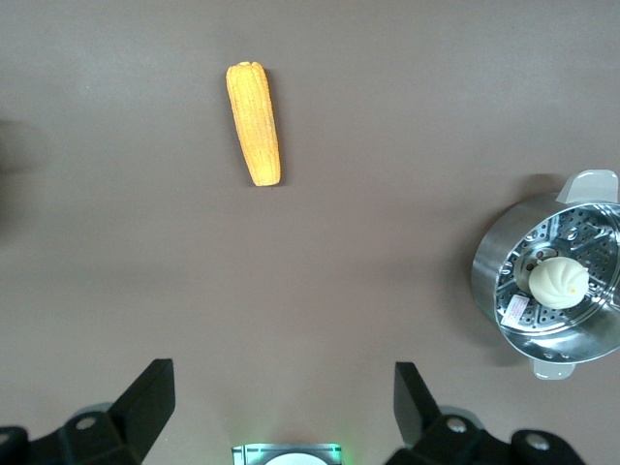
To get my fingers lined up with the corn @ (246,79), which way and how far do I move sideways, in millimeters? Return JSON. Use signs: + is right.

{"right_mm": -66}

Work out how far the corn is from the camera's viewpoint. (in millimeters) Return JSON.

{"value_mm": 453}

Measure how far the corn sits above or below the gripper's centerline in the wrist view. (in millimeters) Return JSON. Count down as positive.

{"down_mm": -212}

